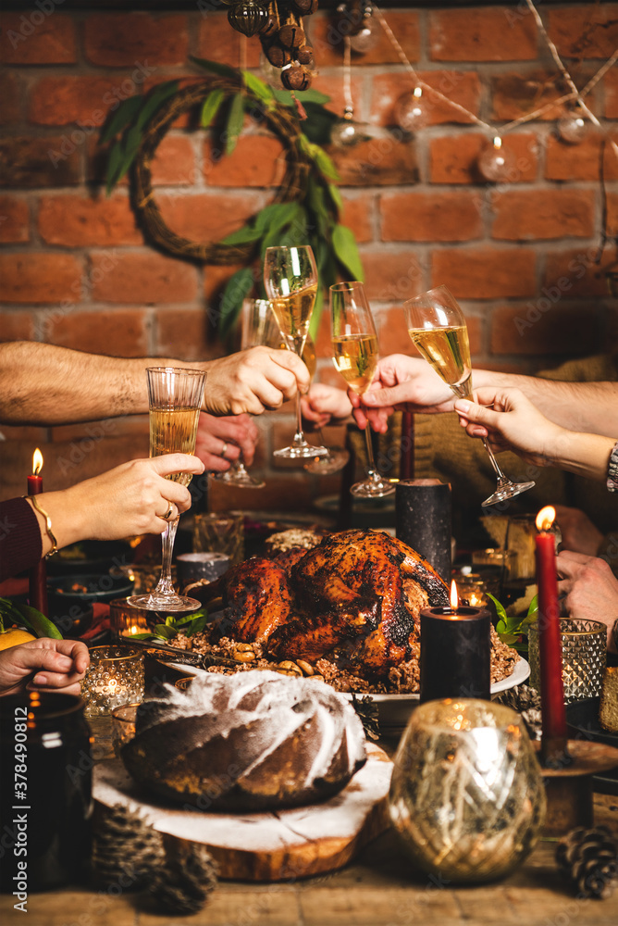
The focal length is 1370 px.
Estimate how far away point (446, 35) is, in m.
2.559
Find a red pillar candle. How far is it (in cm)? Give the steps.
Location: (550, 643)
Edges: (544, 507), (555, 763)
Apparent span = sqrt((555 - 544)^2 + (763 - 507)^2) = 256 px
True span ≈ 19.9 cm
Distance = focal length * true span / apparent span = 1370 * 19.9 / 256 = 106.5 cm
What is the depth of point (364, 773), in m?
1.094
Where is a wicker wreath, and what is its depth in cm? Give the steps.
Location: (159, 131)
Edges: (144, 230), (287, 107)
Apparent span = sqrt((287 - 144)^2 + (230 - 107)^2) = 189 px
True span ≈ 35.0 cm
Distance = focal length * true span / apparent span = 1370 * 35.0 / 189 = 253.7 cm
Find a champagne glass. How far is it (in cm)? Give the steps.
Location: (171, 439)
Edges: (164, 609), (177, 367)
Apparent span = sqrt((177 - 164)^2 + (609 - 367)^2) = 242 px
True span ≈ 24.4 cm
Distance = focal length * true span / apparent span = 1370 * 24.4 / 242 = 138.1 cm
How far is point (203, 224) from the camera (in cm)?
259.2
